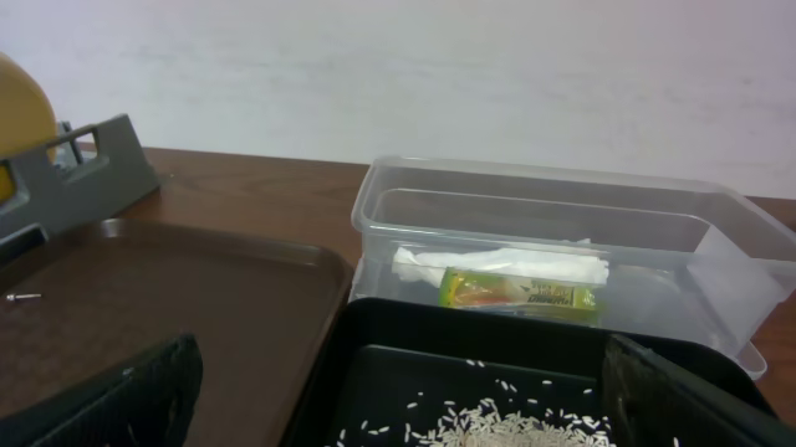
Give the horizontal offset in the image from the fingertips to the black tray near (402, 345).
0.2 inches to the right to line up with the black tray near (402, 345).
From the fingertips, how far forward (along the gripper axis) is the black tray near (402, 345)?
Still 6.8 inches.
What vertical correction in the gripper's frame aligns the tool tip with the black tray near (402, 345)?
The TCP, moving up or down in the gripper frame to center on the black tray near (402, 345), needs to go 5.7 inches down.
